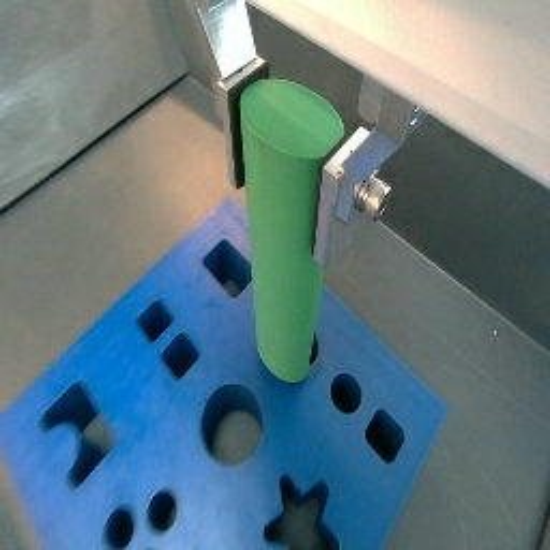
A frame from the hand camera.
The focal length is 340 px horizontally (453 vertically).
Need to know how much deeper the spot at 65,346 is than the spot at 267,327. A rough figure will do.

12 cm

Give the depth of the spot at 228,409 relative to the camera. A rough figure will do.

27 cm

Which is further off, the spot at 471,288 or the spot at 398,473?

The spot at 471,288

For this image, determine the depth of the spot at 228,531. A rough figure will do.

20 cm

